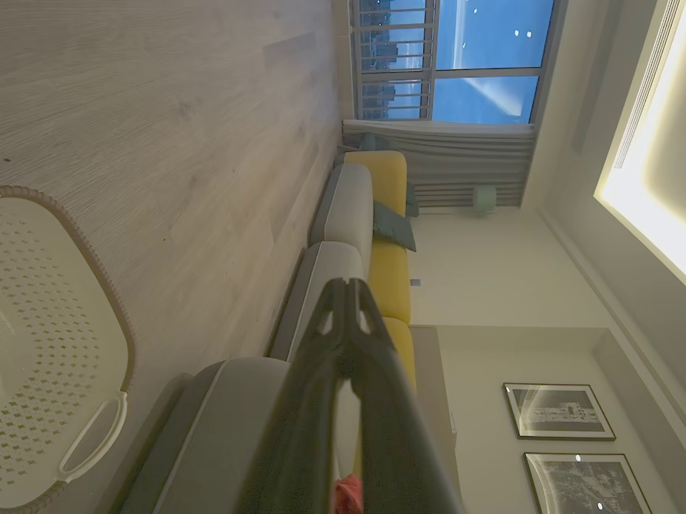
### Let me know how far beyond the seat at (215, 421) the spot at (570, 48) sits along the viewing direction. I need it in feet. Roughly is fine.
9 feet.

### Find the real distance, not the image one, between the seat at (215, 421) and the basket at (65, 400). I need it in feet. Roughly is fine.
1 foot.

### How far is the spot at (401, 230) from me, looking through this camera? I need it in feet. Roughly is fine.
11 feet.

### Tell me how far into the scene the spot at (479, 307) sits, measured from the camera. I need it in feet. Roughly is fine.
10 feet.

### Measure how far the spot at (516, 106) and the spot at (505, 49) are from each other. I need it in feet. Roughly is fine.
2 feet.

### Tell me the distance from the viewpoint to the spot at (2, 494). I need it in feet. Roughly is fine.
1 foot.

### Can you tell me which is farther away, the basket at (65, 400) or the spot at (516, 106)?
The spot at (516, 106).

